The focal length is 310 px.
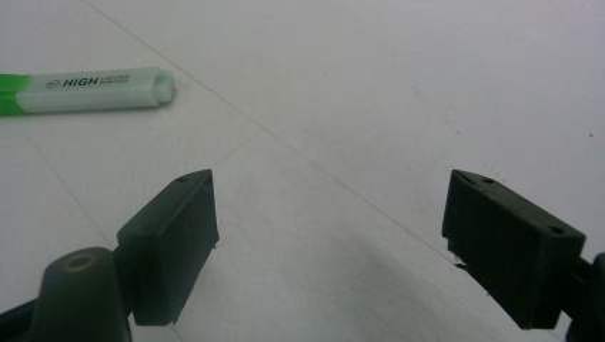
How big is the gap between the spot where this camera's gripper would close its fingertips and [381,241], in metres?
0.043

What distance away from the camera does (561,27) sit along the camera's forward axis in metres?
0.240

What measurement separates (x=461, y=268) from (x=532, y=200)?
56 millimetres

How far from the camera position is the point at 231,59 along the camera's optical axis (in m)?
0.213

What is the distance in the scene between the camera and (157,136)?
17.1 centimetres

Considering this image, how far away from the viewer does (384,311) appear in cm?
12.0

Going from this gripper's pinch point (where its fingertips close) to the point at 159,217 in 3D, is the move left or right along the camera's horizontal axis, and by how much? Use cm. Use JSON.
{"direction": "left", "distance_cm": 4.1}

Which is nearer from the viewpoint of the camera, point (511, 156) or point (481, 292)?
point (481, 292)

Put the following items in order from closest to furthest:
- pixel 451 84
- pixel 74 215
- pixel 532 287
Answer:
pixel 532 287, pixel 74 215, pixel 451 84

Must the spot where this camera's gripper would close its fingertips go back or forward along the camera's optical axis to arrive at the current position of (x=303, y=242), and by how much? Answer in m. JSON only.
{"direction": "forward", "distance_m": 0.024}

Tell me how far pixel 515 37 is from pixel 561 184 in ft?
0.441

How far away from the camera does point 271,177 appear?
0.511 feet

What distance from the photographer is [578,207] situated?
14.7cm

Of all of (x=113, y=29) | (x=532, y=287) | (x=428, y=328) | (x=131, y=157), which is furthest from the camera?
(x=113, y=29)

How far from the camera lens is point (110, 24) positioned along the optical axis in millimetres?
239

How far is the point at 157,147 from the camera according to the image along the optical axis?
167 millimetres

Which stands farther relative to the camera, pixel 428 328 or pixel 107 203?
pixel 107 203

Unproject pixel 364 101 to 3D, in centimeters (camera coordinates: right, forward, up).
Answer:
(3.8, 18.8, 4.2)

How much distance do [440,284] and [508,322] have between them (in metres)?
0.027

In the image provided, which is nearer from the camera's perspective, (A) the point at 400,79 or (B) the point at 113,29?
(A) the point at 400,79

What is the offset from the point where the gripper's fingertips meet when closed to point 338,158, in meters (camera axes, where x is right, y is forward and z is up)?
(0.010, 0.050, 0.013)

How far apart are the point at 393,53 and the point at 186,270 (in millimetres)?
199

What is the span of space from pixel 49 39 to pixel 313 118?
0.689 feet

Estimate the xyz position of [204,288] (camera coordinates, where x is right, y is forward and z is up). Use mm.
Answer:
(-39, 124, -47)

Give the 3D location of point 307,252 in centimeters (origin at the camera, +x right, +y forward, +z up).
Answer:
(0.2, 13.3, -3.5)

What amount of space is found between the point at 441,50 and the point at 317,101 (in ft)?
0.346

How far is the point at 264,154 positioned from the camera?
164 mm
